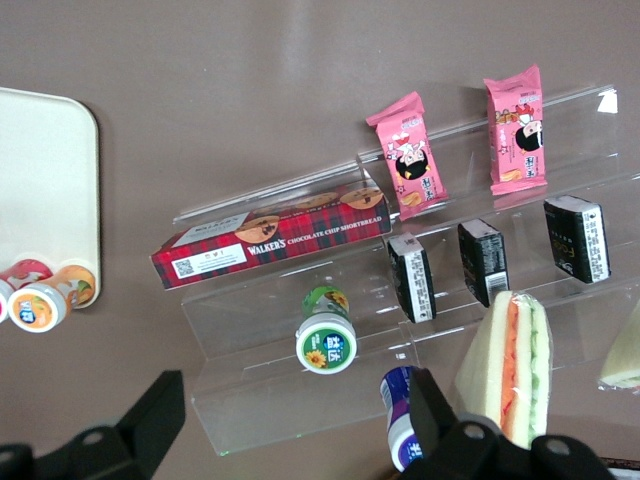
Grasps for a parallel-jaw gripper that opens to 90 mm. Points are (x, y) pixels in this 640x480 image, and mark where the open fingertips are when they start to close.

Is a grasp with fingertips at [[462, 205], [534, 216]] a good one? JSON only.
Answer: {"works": false, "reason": "slips"}

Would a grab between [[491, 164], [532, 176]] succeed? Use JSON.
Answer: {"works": false, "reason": "too_narrow"}

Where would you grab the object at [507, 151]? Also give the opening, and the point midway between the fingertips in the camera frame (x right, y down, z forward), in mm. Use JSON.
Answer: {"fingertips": [[469, 149], [544, 131]], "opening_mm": 84, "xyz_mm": [202, -111, 425]}

